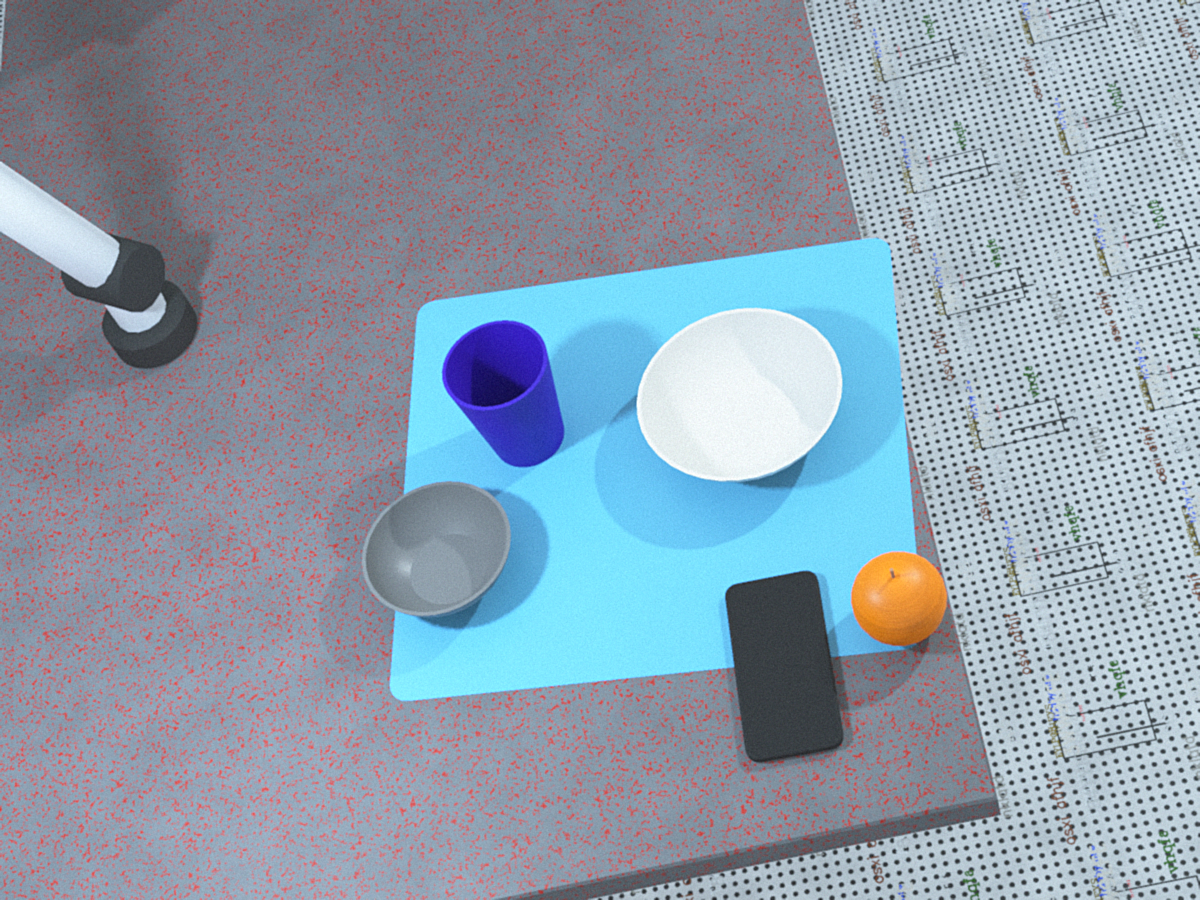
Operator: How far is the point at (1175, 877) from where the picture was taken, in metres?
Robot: Somewhere near 2.29 m.
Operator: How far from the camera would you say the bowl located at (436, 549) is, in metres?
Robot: About 1.61 m from the camera.
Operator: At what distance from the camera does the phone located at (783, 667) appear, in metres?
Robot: 1.48 m.
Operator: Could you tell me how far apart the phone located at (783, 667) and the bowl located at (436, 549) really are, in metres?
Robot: roughly 0.30 m
